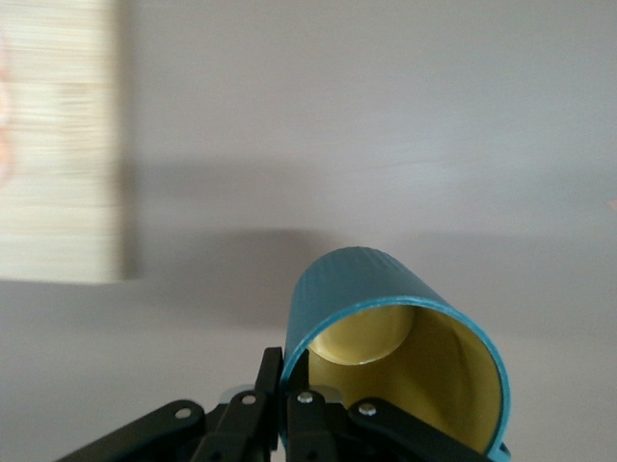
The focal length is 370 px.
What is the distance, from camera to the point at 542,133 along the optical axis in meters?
0.298

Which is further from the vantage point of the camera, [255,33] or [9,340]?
[9,340]

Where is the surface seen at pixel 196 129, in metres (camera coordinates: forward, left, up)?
(0.298, 0.092, 0.083)

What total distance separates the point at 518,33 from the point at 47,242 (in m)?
0.407

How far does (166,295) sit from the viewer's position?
0.321 metres

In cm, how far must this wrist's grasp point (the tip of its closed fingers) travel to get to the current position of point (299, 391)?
4.3

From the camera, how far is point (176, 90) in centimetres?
29.3

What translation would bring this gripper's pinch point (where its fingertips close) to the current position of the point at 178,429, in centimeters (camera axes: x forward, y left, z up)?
(-6.2, 2.6, 0.5)

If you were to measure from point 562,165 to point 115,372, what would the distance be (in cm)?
42.5

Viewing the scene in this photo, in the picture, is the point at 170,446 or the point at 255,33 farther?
the point at 255,33

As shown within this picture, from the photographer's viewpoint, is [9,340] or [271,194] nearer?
[271,194]

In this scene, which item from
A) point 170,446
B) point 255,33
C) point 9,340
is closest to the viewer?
point 170,446

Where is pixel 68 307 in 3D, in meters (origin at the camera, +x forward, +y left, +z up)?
(0.323, 0.211, -0.066)

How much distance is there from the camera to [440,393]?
17.8cm

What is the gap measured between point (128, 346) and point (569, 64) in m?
0.435

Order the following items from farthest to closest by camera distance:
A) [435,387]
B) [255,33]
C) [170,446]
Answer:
[255,33], [435,387], [170,446]

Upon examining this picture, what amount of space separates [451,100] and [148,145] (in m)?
0.245

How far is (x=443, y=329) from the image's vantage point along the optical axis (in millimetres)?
189

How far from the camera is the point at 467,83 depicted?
0.958 feet

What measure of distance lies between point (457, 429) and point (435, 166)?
204mm

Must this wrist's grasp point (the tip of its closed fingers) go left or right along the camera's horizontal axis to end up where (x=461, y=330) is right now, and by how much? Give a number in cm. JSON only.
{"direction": "right", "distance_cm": 7.7}

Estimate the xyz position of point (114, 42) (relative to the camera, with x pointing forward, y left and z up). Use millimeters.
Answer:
(287, 153, 148)

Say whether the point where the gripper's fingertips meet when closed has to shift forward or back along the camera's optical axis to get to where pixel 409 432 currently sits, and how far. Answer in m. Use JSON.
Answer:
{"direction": "back", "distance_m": 0.066}

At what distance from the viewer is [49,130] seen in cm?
28.5

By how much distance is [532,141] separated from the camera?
0.300 meters

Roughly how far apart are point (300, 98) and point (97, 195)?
178 millimetres

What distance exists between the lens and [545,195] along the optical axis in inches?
12.07
